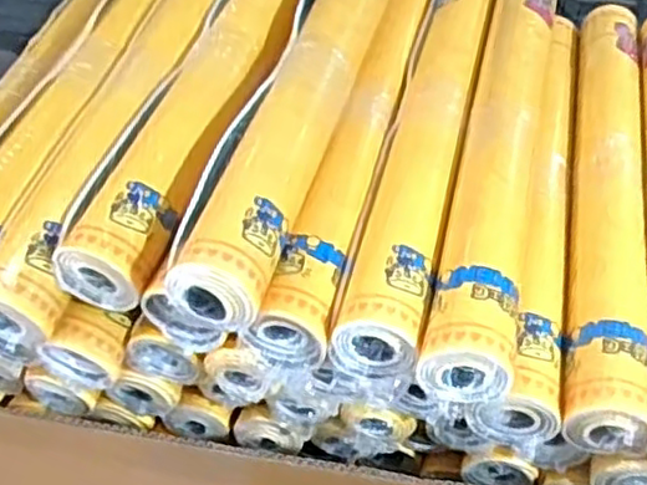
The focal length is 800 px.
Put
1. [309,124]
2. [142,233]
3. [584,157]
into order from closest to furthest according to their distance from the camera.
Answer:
[142,233], [309,124], [584,157]

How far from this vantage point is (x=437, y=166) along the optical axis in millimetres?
650

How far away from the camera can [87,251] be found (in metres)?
0.560

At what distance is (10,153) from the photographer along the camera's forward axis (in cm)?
64.8

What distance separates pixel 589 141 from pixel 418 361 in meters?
0.307

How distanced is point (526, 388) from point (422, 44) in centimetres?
37.7

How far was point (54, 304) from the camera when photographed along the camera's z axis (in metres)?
0.589

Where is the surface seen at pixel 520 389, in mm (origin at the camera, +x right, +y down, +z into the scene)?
(132, 99, 525)

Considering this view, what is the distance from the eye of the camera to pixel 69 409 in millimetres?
671

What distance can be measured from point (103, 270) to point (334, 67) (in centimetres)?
26.0

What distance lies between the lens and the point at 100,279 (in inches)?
22.81

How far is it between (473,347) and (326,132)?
232mm

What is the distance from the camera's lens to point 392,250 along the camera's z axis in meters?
0.561

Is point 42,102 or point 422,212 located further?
point 42,102

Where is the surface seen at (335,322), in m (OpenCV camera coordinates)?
(0.008, 0.056, 0.551)

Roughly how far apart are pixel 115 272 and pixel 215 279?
0.332ft

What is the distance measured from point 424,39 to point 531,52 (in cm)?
10.3

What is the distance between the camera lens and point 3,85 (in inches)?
31.38

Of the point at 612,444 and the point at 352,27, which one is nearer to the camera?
the point at 612,444

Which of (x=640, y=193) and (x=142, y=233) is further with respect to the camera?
(x=640, y=193)

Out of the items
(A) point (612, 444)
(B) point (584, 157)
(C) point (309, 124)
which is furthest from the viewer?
(B) point (584, 157)

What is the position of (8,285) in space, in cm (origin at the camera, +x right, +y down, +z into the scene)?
(-21.7, 3.0, 56.8)

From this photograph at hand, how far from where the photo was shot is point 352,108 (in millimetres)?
682
